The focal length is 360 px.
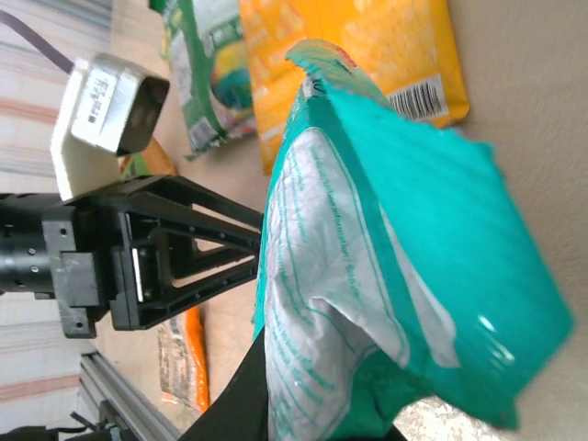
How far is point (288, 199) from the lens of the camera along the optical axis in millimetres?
82

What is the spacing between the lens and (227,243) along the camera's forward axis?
181 millimetres

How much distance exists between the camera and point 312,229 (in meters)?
0.076

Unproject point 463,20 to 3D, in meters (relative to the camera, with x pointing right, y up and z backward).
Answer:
(0.076, 0.087, -0.158)

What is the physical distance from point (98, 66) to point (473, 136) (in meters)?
0.164

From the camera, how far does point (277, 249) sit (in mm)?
78

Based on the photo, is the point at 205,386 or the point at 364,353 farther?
the point at 205,386

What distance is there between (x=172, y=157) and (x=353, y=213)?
1.228 feet

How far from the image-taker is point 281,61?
21.3 cm

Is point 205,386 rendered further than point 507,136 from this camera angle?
Yes

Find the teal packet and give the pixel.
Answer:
(414, 276)

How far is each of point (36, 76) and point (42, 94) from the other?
1.33 inches

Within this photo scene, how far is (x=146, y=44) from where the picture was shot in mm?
526

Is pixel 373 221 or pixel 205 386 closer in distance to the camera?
pixel 373 221

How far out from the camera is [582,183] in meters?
0.122

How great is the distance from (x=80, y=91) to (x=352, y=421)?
0.552 feet

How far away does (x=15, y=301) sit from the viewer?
668 mm

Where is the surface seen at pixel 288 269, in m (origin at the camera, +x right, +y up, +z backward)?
(-0.001, -0.010, -0.073)
